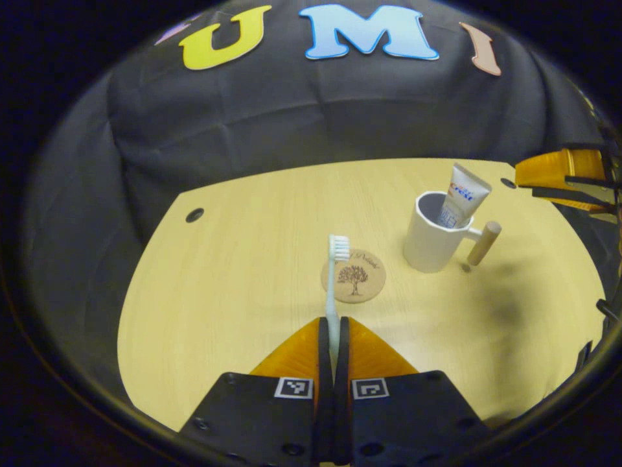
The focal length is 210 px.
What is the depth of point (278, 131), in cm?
52.6
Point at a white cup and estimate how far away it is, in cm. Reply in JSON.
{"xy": [430, 244], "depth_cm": 25.1}
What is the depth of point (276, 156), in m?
0.587
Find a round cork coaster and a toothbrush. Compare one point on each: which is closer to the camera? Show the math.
Round cork coaster: at (358, 273), depth ≈ 30.2 cm
Toothbrush: at (338, 242), depth ≈ 15.5 cm
Depths: 15.5 < 30.2
Closer: toothbrush
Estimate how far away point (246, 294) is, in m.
0.298
